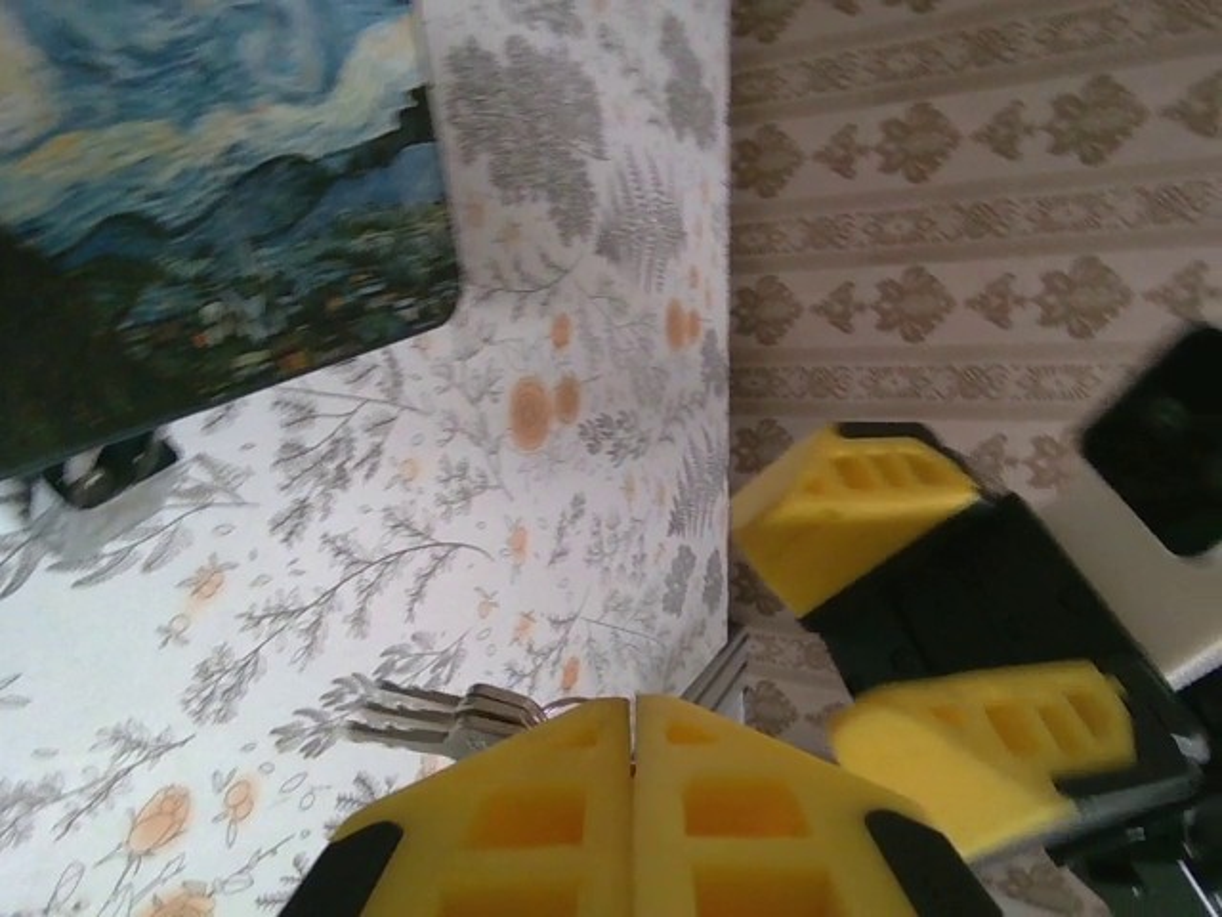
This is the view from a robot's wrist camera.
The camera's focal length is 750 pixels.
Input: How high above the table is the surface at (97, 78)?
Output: 7.5 centimetres
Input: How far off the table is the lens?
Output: 21.1 centimetres
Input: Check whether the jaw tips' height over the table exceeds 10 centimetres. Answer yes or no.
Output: yes
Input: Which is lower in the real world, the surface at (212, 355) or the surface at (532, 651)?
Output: the surface at (532, 651)
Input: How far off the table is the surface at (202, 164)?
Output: 7.5 centimetres
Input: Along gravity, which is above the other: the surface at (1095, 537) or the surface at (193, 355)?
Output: the surface at (1095, 537)
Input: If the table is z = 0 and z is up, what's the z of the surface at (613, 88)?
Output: 0.0 centimetres
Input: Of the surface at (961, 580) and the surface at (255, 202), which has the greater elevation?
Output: the surface at (961, 580)
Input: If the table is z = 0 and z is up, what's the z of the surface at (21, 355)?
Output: 7.4 centimetres
